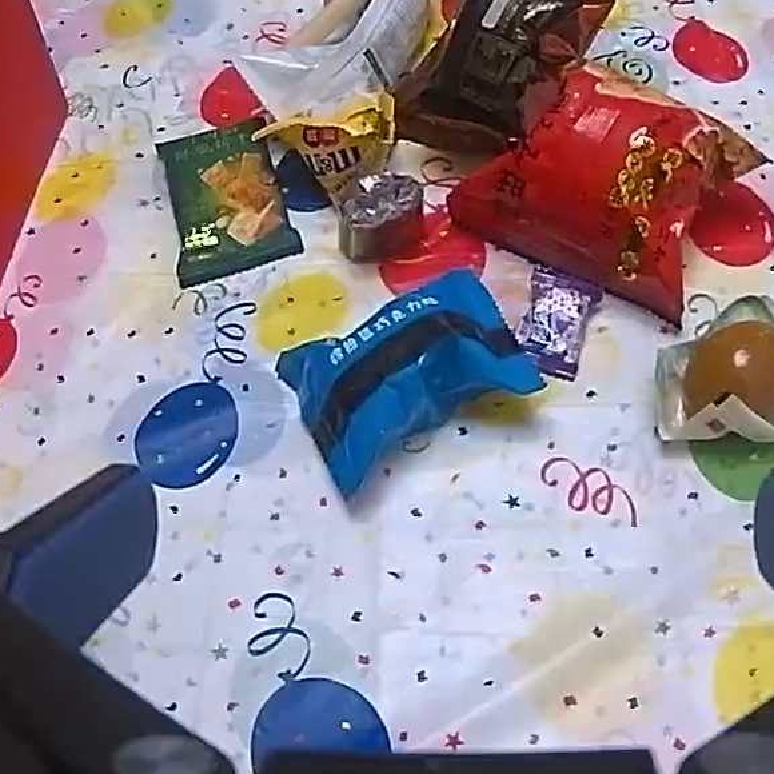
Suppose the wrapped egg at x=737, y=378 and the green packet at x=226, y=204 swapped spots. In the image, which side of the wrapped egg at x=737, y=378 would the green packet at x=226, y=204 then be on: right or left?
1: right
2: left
1: right
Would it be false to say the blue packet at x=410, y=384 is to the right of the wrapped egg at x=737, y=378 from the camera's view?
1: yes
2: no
1: yes
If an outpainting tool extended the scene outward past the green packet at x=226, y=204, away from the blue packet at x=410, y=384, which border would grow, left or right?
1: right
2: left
2: left
